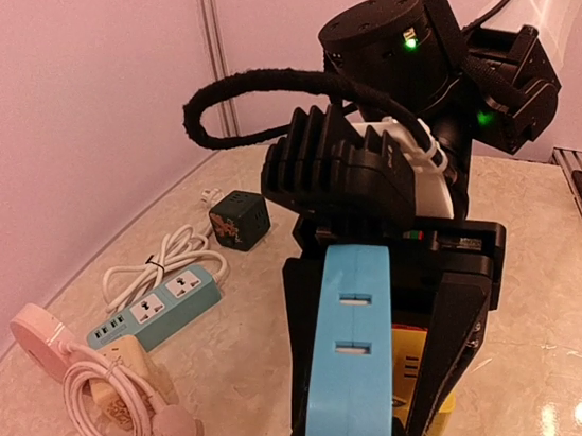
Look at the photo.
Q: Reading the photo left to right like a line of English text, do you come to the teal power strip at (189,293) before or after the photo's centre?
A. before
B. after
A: A.
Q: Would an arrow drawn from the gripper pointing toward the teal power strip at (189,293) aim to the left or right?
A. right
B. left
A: B.
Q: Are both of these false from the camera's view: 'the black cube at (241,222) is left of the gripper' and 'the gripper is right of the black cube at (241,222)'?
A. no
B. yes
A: A.
